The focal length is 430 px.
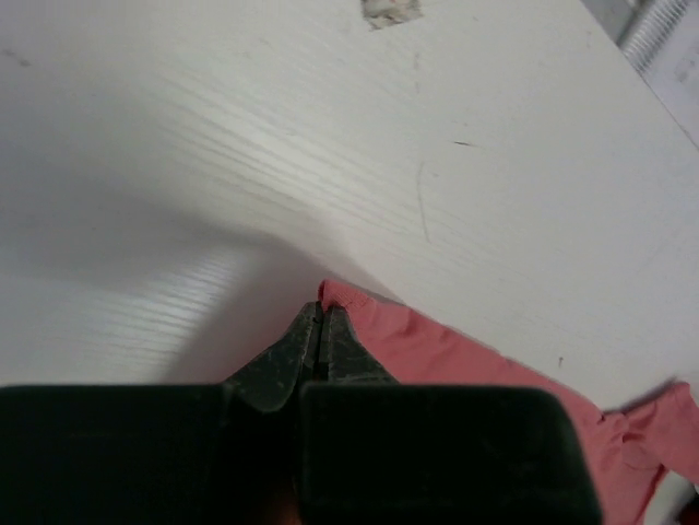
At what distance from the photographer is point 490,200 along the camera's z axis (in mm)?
219

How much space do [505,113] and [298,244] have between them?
0.383 ft

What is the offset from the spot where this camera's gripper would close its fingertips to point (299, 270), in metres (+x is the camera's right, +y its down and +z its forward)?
(-0.012, -0.015, 0.035)

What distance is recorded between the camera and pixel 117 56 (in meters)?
0.129

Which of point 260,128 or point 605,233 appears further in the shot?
point 605,233

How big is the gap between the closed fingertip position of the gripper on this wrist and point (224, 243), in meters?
0.050

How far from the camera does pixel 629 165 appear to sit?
259 mm

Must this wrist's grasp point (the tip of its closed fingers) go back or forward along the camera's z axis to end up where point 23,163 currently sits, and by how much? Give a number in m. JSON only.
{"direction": "back", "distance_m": 0.021}

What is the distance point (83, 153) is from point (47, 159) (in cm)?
1.0

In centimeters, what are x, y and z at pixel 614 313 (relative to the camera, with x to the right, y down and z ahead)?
(20.4, 3.5, 31.7)

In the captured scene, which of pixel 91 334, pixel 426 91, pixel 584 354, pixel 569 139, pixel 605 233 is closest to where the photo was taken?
pixel 91 334

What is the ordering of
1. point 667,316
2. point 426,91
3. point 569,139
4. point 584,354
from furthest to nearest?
point 667,316 → point 584,354 → point 569,139 → point 426,91

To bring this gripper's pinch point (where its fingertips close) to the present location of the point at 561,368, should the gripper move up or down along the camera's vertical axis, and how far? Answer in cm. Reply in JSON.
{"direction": "down", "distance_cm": 5.7}

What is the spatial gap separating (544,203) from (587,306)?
10.3cm

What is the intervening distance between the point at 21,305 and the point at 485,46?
8.09 inches

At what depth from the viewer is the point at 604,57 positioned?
218 mm

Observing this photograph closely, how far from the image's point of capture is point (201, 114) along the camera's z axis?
145mm

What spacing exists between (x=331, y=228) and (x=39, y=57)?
4.39 inches

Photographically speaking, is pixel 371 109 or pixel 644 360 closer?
pixel 371 109

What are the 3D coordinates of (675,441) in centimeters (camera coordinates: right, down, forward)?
(33.4, 17.4, 42.4)

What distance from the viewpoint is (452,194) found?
20.6cm

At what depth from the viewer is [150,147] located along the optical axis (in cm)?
14.2

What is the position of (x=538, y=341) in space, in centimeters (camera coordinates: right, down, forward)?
(13.3, 5.0, 28.6)

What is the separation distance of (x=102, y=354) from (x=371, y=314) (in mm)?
113

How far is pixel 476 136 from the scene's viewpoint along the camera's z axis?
0.200 meters

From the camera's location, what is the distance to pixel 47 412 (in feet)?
0.109

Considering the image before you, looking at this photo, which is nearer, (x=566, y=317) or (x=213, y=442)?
(x=213, y=442)
